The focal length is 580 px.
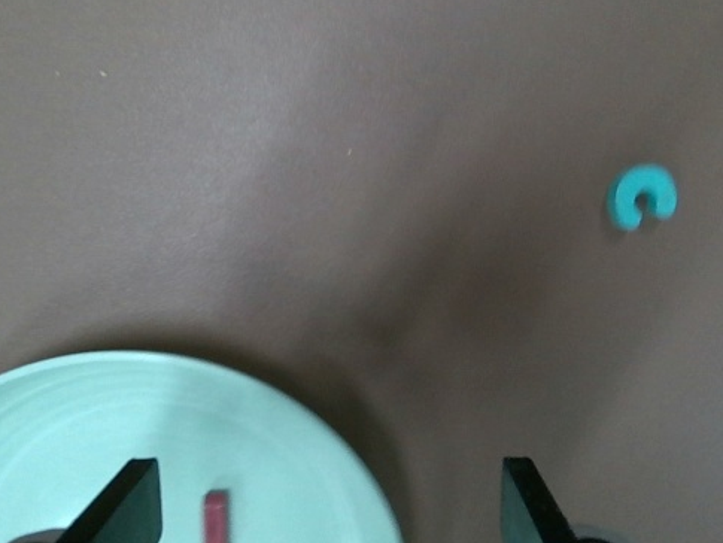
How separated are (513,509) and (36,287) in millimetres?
182

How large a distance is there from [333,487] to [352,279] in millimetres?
78

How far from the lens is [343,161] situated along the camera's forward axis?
0.704 feet

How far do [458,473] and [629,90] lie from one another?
0.542 ft

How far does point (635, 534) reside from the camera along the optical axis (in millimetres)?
245

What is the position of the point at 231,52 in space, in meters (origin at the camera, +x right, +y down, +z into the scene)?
(-0.047, -0.079, 0.206)

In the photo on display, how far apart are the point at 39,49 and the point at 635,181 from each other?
0.224 meters

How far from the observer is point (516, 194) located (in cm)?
22.0

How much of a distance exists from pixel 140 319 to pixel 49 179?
61 millimetres

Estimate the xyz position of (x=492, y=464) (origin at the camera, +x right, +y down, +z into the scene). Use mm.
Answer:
(53, 78, 237)

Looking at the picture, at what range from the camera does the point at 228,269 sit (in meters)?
0.218

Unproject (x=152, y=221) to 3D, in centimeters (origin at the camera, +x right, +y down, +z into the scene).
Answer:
(-7.7, -1.9, 21.4)

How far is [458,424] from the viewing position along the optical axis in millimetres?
233

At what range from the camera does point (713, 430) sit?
240mm

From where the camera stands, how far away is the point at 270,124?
0.211m

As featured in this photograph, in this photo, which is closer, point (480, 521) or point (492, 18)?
point (492, 18)

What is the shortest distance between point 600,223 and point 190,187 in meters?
0.157

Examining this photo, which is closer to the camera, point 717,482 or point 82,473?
point 82,473

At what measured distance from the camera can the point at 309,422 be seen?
20.6 cm

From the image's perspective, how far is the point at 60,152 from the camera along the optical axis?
208mm

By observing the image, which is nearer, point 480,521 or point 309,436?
point 309,436
